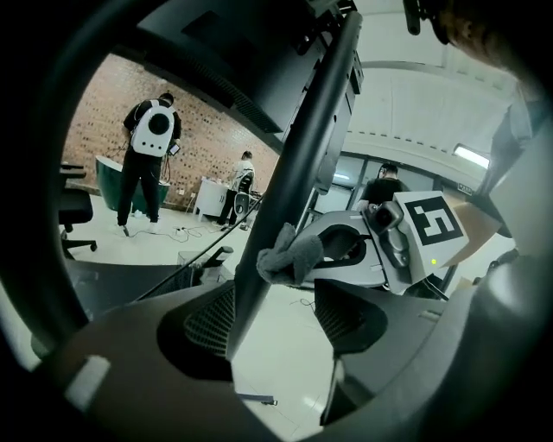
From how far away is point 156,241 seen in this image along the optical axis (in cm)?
118.8

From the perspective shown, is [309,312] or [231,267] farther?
[231,267]

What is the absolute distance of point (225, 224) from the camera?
8.651 feet

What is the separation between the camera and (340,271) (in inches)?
4.52

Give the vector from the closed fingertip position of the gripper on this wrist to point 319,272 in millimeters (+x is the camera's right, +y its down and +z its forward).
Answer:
(34, -2, 7)

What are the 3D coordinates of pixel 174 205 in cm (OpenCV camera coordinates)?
(-206.3, -28.1, 226.3)

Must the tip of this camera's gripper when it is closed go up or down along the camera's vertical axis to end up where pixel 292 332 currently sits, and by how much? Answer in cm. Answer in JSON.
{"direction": "down", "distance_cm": 86.9}

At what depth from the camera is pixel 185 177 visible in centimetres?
226.3

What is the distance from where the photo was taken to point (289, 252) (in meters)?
0.098

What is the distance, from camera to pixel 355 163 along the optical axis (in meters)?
2.803

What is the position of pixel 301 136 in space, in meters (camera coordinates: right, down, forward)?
(0.028, -0.091, 0.130)

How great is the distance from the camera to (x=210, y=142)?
2343mm

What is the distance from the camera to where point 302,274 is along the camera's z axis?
9.2 cm

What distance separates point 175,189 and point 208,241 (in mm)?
1438

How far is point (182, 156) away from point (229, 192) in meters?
1.175

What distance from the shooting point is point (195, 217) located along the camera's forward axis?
2458 millimetres

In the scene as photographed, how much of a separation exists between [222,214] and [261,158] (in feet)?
6.145

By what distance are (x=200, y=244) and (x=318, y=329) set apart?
1.661m

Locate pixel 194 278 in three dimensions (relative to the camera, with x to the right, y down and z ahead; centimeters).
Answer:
(-16.7, 12.4, 23.2)

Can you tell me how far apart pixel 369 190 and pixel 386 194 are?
157 millimetres

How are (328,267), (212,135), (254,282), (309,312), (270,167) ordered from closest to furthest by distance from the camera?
(328,267)
(254,282)
(309,312)
(212,135)
(270,167)

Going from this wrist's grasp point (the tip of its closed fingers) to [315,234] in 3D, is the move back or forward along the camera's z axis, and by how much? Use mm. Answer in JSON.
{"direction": "forward", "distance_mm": 32}

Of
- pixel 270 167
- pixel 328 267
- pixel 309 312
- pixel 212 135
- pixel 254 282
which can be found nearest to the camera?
pixel 328 267

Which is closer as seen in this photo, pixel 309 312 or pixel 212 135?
pixel 309 312

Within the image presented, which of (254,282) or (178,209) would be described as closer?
(254,282)

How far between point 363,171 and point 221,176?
10.892 ft

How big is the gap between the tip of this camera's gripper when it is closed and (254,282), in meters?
0.052
